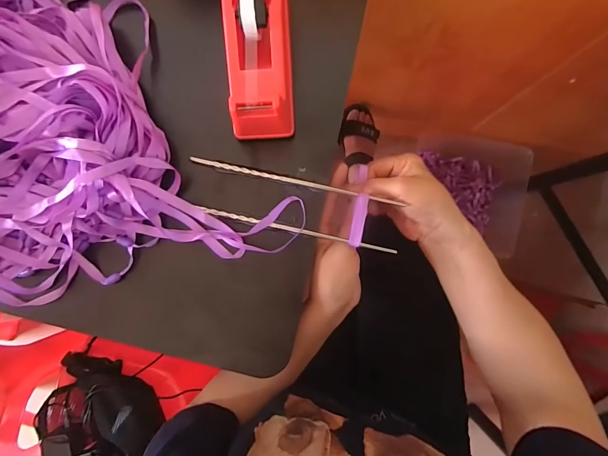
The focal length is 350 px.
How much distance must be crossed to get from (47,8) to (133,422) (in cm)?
62.7

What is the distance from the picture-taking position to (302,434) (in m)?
0.314

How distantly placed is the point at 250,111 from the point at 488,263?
0.901 ft

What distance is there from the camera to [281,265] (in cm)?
35.6

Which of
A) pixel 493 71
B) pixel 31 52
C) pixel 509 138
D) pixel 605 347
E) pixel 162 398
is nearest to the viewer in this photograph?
pixel 31 52

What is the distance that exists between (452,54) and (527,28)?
11.2 cm

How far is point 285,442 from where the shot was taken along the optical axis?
309mm

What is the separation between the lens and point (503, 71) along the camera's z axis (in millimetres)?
691

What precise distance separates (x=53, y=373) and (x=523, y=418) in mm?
915

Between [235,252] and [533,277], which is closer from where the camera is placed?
[235,252]

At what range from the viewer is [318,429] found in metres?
0.317

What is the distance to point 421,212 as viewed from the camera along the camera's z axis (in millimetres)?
354

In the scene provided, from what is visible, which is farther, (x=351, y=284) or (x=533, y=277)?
(x=533, y=277)

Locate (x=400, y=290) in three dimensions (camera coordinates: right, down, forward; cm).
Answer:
(18.2, 12.0, 68.1)

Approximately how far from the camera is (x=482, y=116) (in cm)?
86.0

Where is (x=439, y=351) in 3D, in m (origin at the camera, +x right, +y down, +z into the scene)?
(0.246, 0.227, 0.654)

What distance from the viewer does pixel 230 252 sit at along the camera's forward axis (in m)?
0.352

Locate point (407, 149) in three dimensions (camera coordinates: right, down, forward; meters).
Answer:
(0.325, -0.247, 1.124)

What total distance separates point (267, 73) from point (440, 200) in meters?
0.202

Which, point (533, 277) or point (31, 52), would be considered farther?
point (533, 277)

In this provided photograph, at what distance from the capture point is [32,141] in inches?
12.13

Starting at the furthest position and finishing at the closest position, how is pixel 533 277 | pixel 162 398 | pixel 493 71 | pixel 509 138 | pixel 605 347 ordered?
1. pixel 533 277
2. pixel 509 138
3. pixel 605 347
4. pixel 493 71
5. pixel 162 398

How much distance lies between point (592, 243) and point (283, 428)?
46.84 inches
